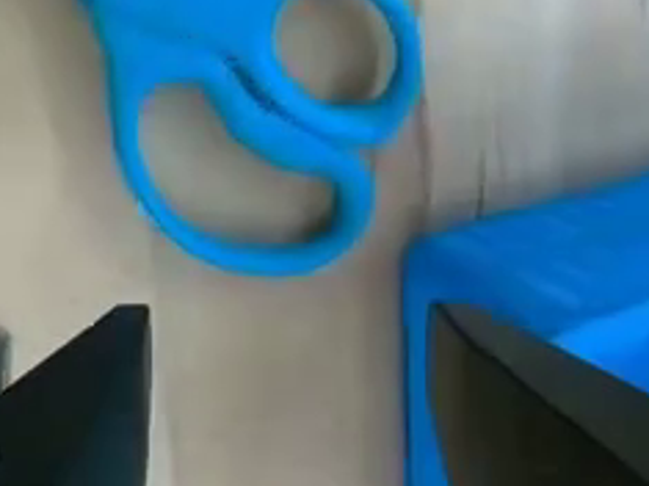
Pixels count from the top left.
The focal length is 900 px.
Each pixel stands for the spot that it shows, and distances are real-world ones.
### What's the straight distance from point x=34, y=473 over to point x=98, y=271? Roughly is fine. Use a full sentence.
In the real scene, point x=34, y=473 and point x=98, y=271 are separated by 0.09m, point to point.

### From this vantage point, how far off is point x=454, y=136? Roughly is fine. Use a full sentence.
The scene depth at point x=454, y=136 is 0.18m.

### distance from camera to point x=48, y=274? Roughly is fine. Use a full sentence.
The distance between the camera and point x=48, y=274 comes out to 0.15m.

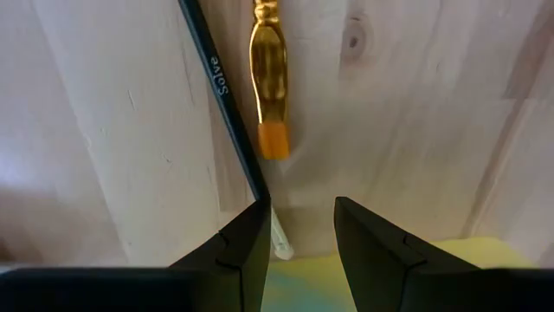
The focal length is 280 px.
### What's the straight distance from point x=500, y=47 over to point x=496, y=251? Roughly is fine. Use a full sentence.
In the real scene, point x=500, y=47 and point x=496, y=251 are separated by 0.10m, point to point.

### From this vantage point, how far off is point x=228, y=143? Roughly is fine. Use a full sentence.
The scene depth at point x=228, y=143 is 0.10m.

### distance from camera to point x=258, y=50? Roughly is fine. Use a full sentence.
The distance between the camera and point x=258, y=50 comes out to 0.09m.

